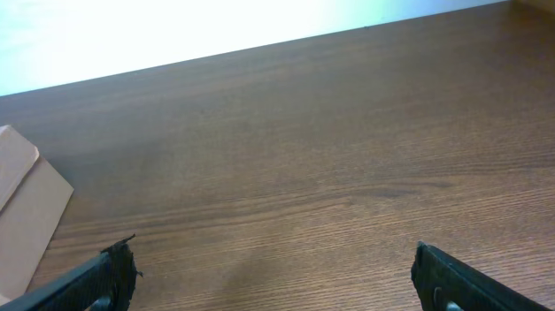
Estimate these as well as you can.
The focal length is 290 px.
- Please report the distance between the lens and point x=78, y=65.
- Depth: 566 mm.
- depth check: point x=477, y=109 vs point x=241, y=229, which is farther
- Point x=477, y=109.
- Camera distance of point x=388, y=249?
- Close to 238 mm.
- what is distance of point x=327, y=187 to the camera
- Roughly 295 mm.
